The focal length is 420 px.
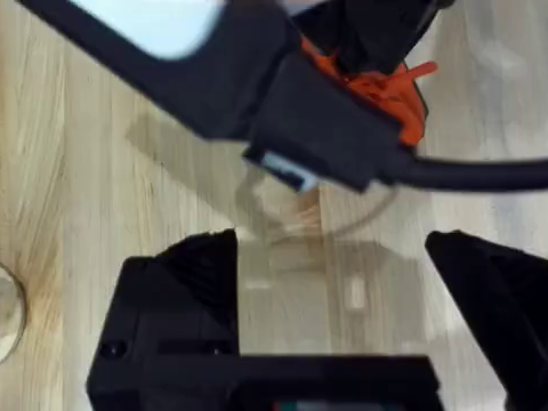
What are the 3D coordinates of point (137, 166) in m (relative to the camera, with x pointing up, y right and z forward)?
(0.035, -0.123, 0.365)

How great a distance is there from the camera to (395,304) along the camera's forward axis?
0.345 metres

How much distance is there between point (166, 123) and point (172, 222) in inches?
3.54

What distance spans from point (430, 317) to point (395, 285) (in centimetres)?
3.6

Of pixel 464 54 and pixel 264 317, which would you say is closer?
pixel 264 317

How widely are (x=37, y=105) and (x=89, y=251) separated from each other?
0.149m

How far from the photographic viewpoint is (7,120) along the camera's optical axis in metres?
0.374

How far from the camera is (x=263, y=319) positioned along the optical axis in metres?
0.344

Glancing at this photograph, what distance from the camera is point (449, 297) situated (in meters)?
0.345

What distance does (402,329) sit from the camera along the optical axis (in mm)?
342

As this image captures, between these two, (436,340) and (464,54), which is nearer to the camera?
(436,340)

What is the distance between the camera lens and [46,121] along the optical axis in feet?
1.224

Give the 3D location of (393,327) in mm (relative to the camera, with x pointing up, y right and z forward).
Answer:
(-98, 95, 342)

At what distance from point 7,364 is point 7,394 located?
0.97 inches

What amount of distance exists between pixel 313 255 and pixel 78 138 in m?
0.237

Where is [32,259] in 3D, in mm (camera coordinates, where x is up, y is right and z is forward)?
(-49, -216, 355)

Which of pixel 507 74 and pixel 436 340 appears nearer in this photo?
pixel 436 340

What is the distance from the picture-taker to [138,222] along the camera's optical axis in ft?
1.175

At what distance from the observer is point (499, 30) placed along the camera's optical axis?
0.376m

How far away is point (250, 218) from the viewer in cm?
35.7

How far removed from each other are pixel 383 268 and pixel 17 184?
0.333 meters
